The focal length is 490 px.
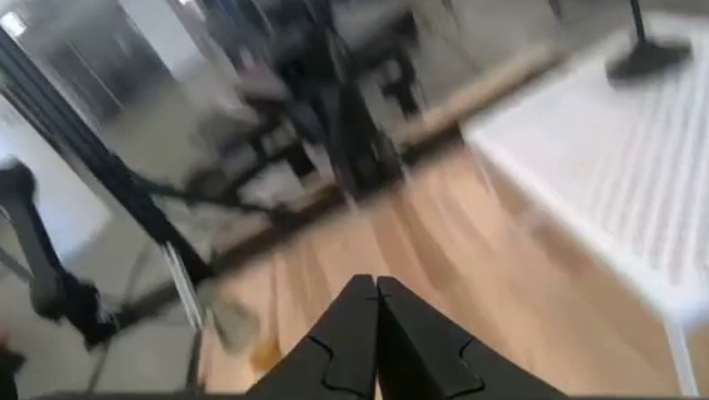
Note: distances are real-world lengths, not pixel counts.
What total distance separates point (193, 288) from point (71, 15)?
151.44 inches

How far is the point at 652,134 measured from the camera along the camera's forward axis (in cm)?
38.8

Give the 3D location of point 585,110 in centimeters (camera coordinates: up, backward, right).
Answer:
(8.2, -45.9, 21.2)

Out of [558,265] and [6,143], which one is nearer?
[558,265]

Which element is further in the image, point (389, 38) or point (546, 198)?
point (389, 38)

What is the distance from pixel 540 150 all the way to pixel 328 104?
0.202 metres

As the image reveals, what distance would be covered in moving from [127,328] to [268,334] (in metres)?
0.382

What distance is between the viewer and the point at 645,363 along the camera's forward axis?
40.7cm

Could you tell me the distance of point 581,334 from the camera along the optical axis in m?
0.454

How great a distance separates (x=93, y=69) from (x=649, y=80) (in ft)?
13.944

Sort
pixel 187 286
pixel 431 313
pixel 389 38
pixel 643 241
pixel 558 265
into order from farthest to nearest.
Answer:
pixel 187 286
pixel 558 265
pixel 389 38
pixel 643 241
pixel 431 313

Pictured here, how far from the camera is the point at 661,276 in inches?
11.33

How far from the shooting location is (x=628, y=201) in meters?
0.346

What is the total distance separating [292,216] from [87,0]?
12.741ft

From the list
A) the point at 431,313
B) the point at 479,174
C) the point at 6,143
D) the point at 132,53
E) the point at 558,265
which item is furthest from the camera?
the point at 132,53

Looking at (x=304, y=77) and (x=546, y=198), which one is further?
(x=304, y=77)

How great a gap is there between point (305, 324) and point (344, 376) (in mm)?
616

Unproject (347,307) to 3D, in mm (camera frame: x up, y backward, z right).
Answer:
(-19, -86, -1)

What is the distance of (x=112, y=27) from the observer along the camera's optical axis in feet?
12.734

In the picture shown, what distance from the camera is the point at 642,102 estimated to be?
16.81 inches

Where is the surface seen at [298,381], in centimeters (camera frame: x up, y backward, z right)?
(-2.3, -6.0, -0.7)

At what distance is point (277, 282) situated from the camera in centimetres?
77.1

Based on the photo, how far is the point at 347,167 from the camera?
34.43 inches
